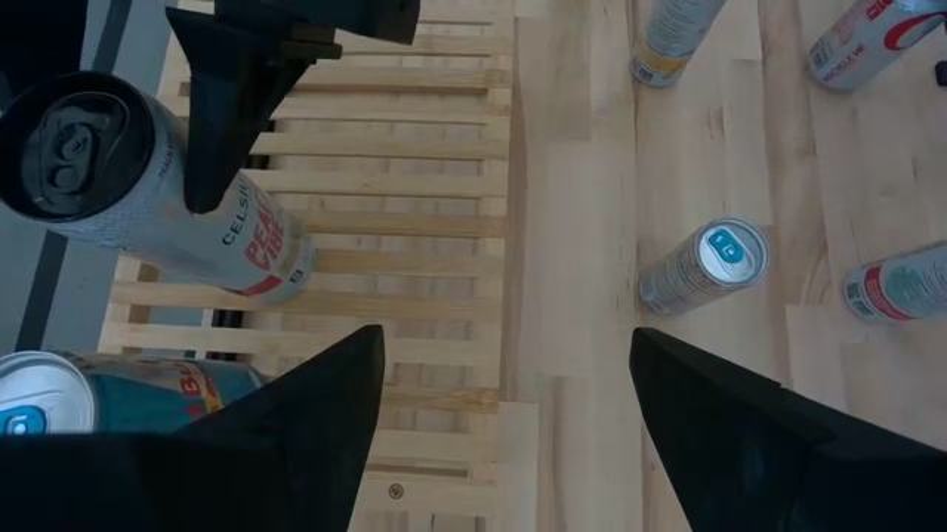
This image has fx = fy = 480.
On the wrist cam picture, the blue-topped can at [70, 392] is away from where the fingers aim, vertically, by 36mm down.
Looking down the gripper's axis, the fingertips are behind the Diet Coke can at [895, 290] by 273mm.
The left-right offset of the Diet Coke can at [895, 290] with respect to the end effector is 340mm to the right.
